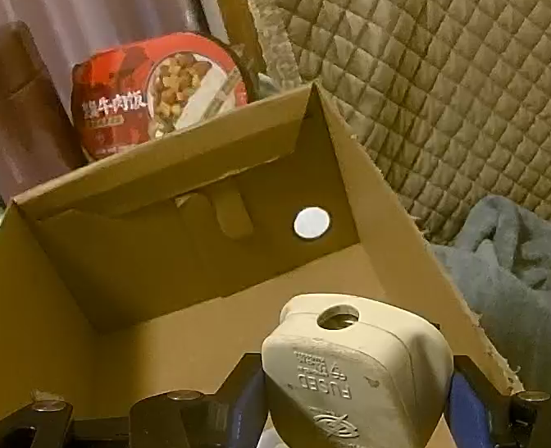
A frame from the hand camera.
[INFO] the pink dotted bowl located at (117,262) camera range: not found
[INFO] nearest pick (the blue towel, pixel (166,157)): pixel (166,157)
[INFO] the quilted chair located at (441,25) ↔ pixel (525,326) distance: 350 millimetres
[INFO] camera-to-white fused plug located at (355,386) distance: 120 millimetres
